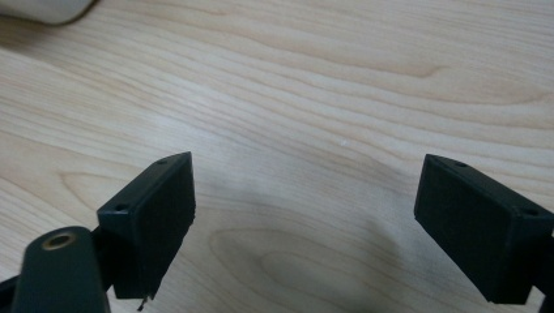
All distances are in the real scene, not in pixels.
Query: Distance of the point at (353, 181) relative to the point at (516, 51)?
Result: 0.130 m
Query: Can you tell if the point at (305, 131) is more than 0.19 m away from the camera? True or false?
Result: false
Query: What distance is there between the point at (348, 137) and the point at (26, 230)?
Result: 0.145 m
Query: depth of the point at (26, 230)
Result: 0.118 m
